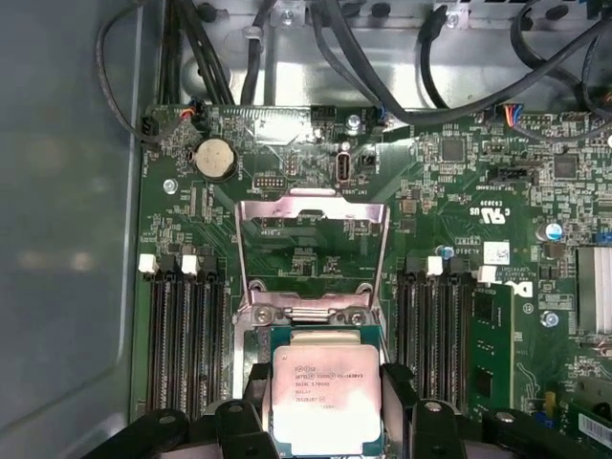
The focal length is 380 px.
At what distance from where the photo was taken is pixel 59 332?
141 millimetres

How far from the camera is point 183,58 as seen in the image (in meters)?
0.218

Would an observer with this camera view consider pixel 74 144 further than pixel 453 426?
Yes

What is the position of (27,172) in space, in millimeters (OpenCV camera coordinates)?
(-91, -20, 123)

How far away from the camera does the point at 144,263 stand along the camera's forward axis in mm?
178

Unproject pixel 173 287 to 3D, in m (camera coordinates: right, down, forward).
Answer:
(-0.065, 0.027, 0.190)

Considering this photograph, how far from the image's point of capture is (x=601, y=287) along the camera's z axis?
17.8 cm

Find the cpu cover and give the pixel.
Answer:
(361, 210)

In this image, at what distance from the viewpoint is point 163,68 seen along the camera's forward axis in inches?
8.48

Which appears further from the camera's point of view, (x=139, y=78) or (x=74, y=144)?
(x=139, y=78)

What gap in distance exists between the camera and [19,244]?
0.396 ft

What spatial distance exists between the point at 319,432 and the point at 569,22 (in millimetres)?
256

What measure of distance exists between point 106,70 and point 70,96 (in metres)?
0.032

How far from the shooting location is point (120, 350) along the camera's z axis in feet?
0.607

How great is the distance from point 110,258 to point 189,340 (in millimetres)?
56

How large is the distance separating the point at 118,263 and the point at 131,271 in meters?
0.010

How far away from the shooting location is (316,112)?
19.6cm

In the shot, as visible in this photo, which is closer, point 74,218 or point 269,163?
point 74,218
